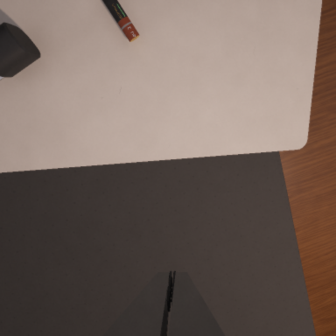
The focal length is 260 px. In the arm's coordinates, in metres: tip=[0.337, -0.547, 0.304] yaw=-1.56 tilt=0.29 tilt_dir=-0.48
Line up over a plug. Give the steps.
Plug: pixel (4, 51)
Where the gripper would land: (162, 148)
Gap right in the image ≈ -0.153 m
Gap up in the image ≈ 0.114 m
Image right, in the arm's axes = (cos(yaw), sin(yaw)) = (cos(-1.56), sin(-1.56)) = (0.011, -1.000)
Image up, in the arm's axes = (-sin(yaw), cos(yaw)) = (1.000, 0.011)
Move = gap right × image right + gap up × image up = -0.153 × (0.011, -1.000) + 0.114 × (1.000, 0.011) = (0.112, 0.154) m
New position = tip + move = (0.337, -0.547) + (0.112, 0.154) = (0.449, -0.393) m
Distance to move = √(0.112² + 0.154²) = 0.190 m
Lined up before the move (within 0.02 m)? 0.190 ≥ 0.02, so no
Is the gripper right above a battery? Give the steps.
Battery: pixel (122, 19)
Where the gripper would land: (162, 148)
Gap right in the image ≈ -0.040 m
Gap up in the image ≈ 0.152 m
Image right, in the arm's axes = (cos(yaw), sin(yaw)) = (cos(-1.56), sin(-1.56)) = (0.011, -1.000)
Image up, in the arm's axes = (-sin(yaw), cos(yaw)) = (1.000, 0.011)
Move = gap right × image right + gap up × image up = -0.040 × (0.011, -1.000) + 0.152 × (1.000, 0.011) = (0.152, 0.042) m
New position = tip + move = (0.337, -0.547) + (0.152, 0.042) = (0.489, -0.505) m
Distance to move = √(0.152² + 0.042²) = 0.158 m
Lined up (within 0.02 m)? 0.158 ≥ 0.02, so no
